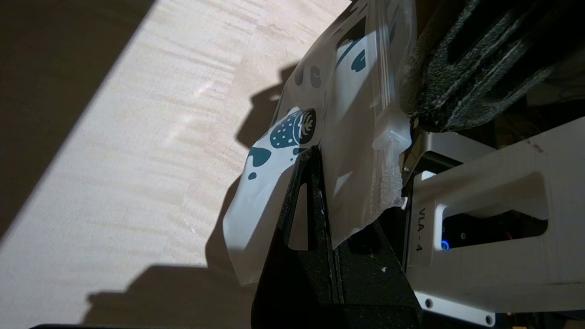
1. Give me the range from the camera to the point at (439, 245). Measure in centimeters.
~39 cm
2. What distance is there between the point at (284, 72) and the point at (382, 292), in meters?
~0.23 m
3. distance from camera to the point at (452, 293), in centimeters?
~37 cm
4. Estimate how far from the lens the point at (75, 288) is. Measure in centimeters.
~17 cm
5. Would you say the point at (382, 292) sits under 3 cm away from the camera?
no
